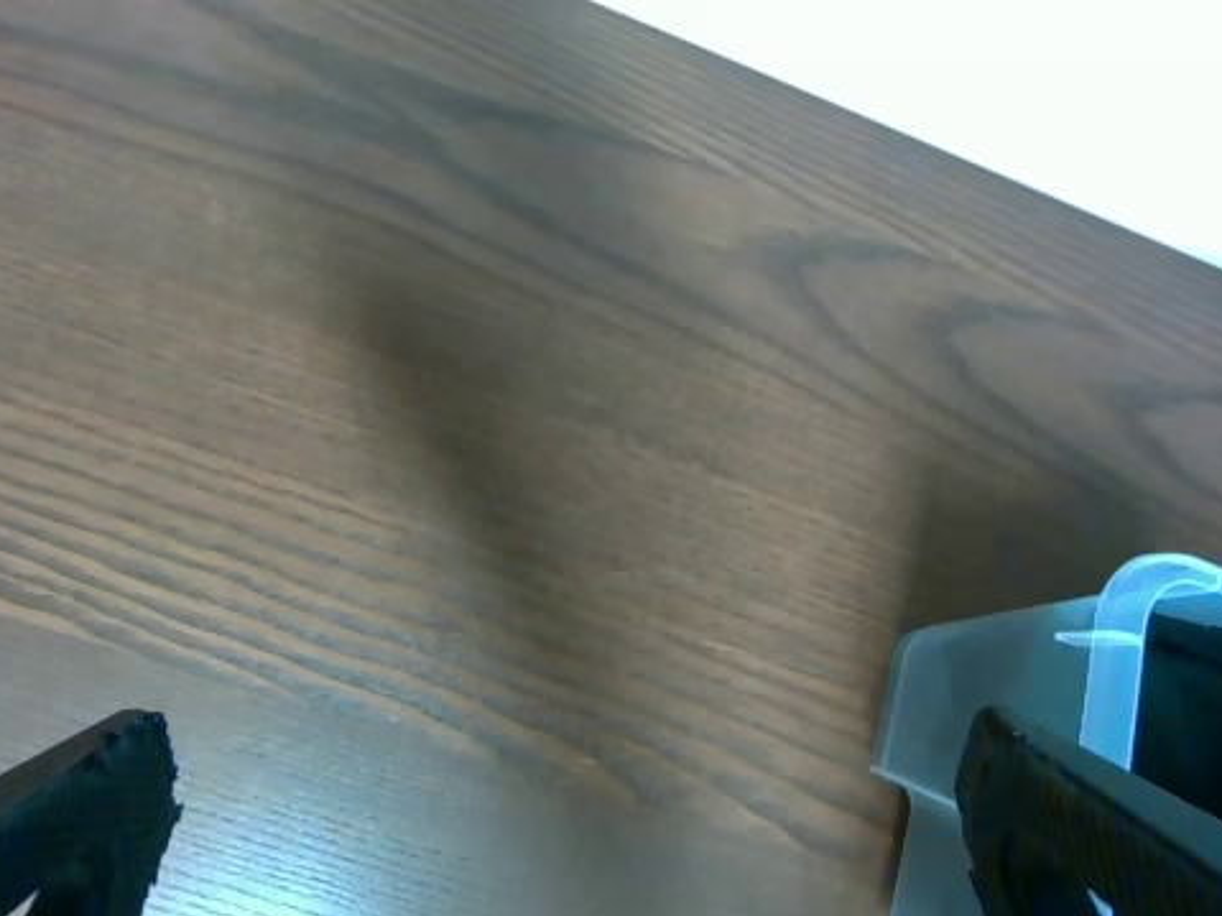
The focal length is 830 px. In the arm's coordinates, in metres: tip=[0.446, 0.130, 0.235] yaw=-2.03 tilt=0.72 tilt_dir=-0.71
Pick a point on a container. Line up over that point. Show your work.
Container: at (1044, 662)
Going straight down, the gripper lands at: (414, 690)
Gap right in the picture ≈ 0.192 m
Gap up in the picture ≈ 0.013 m
Picture right, in the arm's axes = (cos(yaw), sin(yaw)) = (cos(-2.03), sin(-2.03)) = (-0.443, -0.896)
Picture up, in the arm's axes = (-sin(yaw), cos(yaw)) = (0.896, -0.443)
Move = gap right × picture right + gap up × picture up = 0.192 × (-0.443, -0.896) + 0.013 × (0.896, -0.443) = (-0.073, -0.178) m
Target = tip + move = (0.446, 0.130) + (-0.073, -0.178) = (0.373, -0.048) m
Distance to move = √((-0.073)² + (-0.178)²) = 0.192 m
Lined up already (within 0.02 m)? 0.192 ≥ 0.02, so no
